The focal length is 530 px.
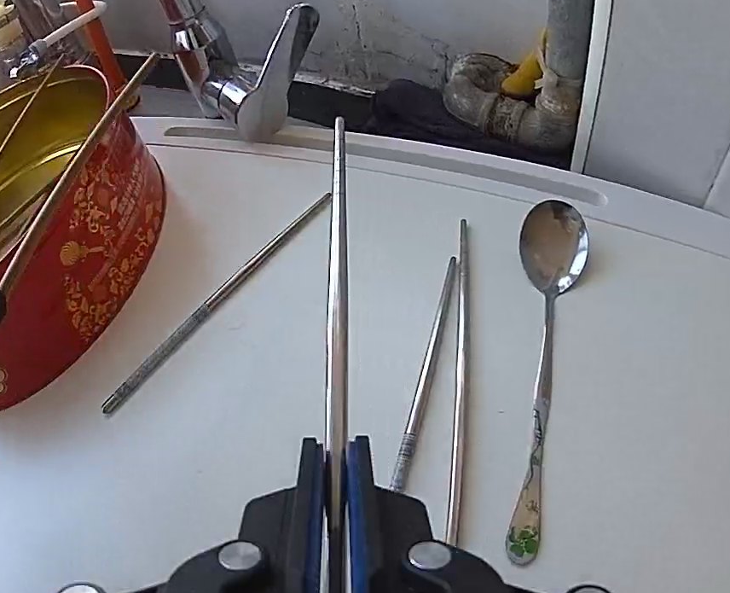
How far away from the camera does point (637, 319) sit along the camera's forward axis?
239mm

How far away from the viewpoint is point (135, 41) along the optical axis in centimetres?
58.1

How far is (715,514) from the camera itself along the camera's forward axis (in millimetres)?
179

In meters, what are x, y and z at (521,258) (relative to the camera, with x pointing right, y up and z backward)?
(0.083, 0.020, -0.269)

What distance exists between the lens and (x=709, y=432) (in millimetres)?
200

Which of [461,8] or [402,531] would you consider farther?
[461,8]

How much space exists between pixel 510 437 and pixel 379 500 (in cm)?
14.1

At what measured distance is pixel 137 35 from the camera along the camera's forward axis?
56.6cm

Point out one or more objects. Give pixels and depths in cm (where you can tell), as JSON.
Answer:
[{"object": "metal chopstick", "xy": [337, 282]}, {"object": "tap", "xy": [248, 95], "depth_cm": 32.8}, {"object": "metal spoon", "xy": [546, 351], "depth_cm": 23.7}]

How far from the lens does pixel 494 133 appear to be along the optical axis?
359 millimetres

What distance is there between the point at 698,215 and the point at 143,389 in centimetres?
33.7

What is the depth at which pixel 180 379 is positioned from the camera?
0.257 metres

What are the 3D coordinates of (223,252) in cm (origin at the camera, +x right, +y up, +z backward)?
(-8.4, 2.7, -30.2)

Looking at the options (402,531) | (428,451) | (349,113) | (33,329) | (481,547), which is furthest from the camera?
(349,113)

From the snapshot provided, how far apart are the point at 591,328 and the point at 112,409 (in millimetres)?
251

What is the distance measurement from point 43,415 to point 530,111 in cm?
37.2

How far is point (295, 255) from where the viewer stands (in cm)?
29.2

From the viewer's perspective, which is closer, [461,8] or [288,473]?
[288,473]
